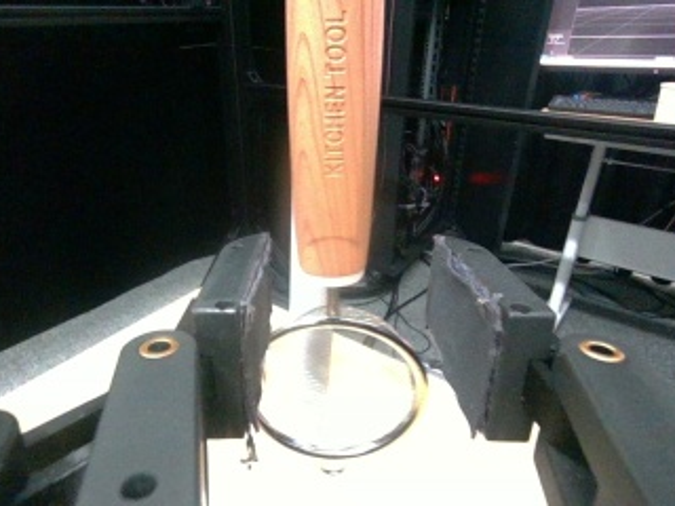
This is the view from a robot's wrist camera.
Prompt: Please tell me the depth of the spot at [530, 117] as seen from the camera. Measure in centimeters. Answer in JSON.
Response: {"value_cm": 97.4}

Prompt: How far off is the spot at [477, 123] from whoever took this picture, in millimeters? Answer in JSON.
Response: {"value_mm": 1031}

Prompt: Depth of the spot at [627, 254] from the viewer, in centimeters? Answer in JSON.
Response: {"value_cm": 147.6}

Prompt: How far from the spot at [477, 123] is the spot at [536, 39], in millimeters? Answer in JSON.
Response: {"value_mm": 462}

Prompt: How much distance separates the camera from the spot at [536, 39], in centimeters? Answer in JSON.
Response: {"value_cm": 128.9}

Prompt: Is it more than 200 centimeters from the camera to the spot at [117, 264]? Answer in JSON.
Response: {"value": false}

